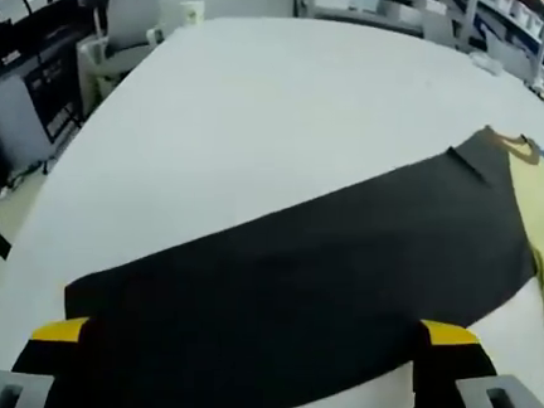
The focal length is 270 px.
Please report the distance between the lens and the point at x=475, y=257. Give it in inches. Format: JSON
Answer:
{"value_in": 5.8}
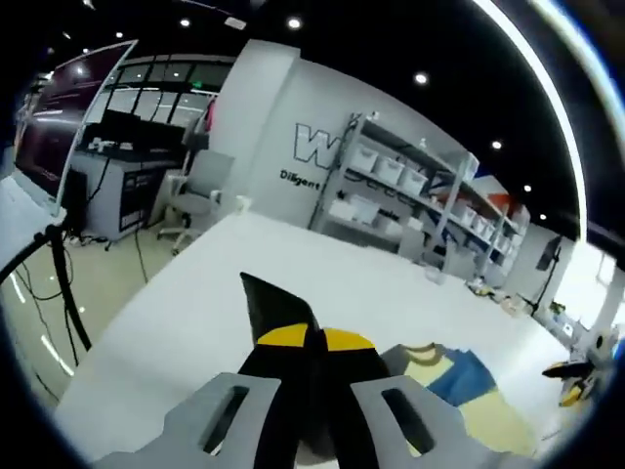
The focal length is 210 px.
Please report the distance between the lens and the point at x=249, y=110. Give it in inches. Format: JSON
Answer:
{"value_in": 78.7}
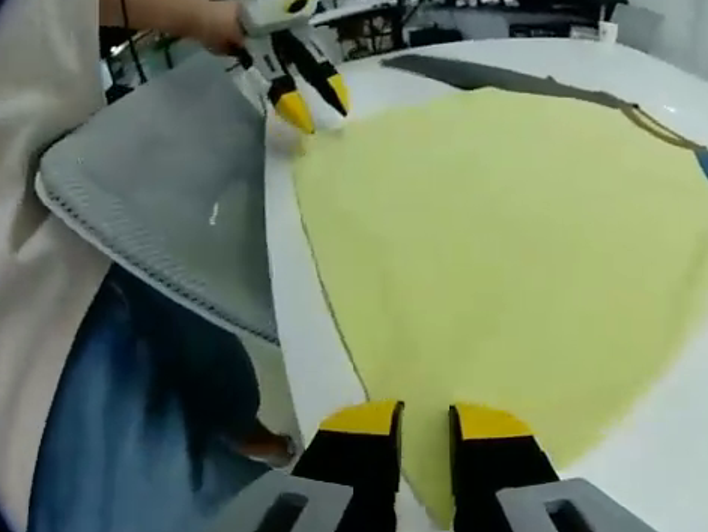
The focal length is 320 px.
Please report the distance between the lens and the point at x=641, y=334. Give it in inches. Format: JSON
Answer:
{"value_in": 4.3}
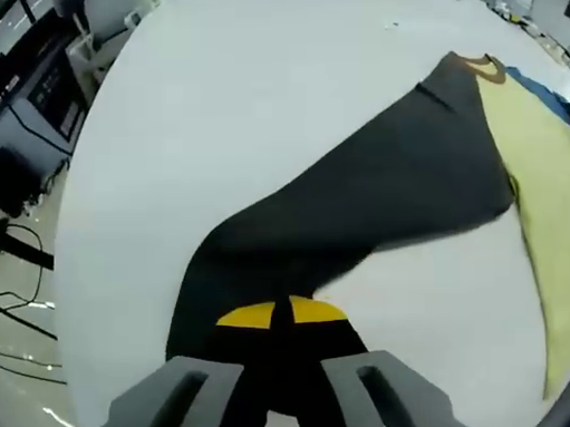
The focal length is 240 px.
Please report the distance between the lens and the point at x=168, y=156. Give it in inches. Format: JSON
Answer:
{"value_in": 7.0}
